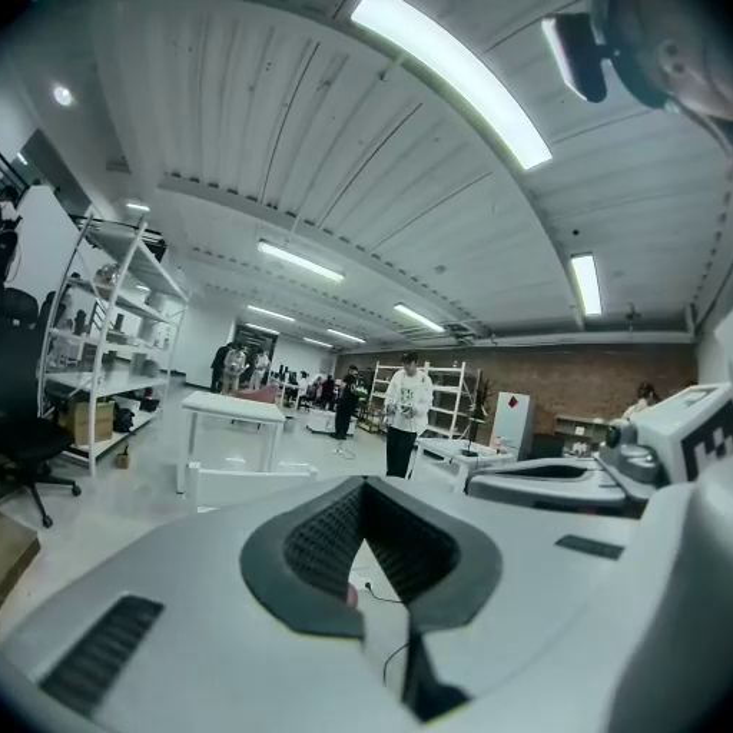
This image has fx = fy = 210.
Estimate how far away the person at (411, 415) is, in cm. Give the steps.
True size ≈ 45.2 cm
Endpoints: (385, 415), (427, 415)
Apparent size = 427 − 385 = 42 px
Distance = focal length × true size / apparent size = 210 × 45.2 / 42 = 226.0 cm
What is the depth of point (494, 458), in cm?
153.3
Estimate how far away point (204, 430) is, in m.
2.803
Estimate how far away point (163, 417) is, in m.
2.663
